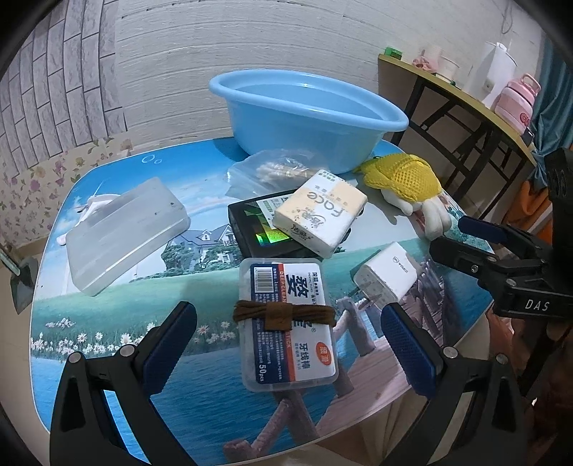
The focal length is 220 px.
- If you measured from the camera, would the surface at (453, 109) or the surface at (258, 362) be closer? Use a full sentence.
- Between the surface at (453, 109) and the surface at (258, 362), the lens is nearest to the surface at (258, 362).
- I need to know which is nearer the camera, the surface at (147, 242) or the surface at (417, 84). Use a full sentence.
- When the surface at (147, 242) and the surface at (417, 84) are compared by distance to the camera, the closer is the surface at (147, 242).
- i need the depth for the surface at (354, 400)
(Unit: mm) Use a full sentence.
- The range from the camera to the surface at (354, 400) is 111 mm.
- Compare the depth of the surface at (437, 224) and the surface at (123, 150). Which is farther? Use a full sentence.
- Of the surface at (437, 224) and the surface at (123, 150), the camera is farther from the surface at (123, 150).
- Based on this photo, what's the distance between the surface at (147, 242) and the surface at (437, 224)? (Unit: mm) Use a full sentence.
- Measured point to point, the surface at (147, 242) and the surface at (437, 224) are 273 mm apart.
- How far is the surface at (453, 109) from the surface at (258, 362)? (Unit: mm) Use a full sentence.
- Between the surface at (453, 109) and the surface at (258, 362), the distance is 1059 mm.
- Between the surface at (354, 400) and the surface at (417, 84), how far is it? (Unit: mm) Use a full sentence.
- As the crow flies, the surface at (417, 84) to the surface at (354, 400) is 986 mm.
